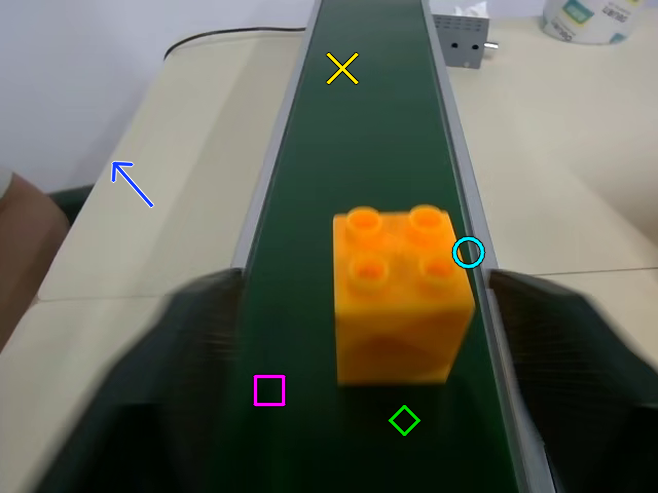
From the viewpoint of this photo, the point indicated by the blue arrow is 32 cm away.
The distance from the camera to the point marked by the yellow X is 24 cm.
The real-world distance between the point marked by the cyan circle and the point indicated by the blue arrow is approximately 29 cm.
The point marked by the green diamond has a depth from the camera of 10 cm.
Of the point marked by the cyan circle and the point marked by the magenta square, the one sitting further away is the point marked by the cyan circle.
